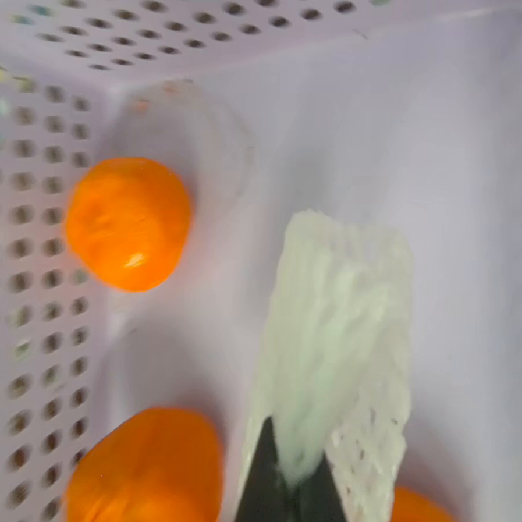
width of the bare orange @ (127, 224)? A rough figure will do. Just about 56 millimetres.
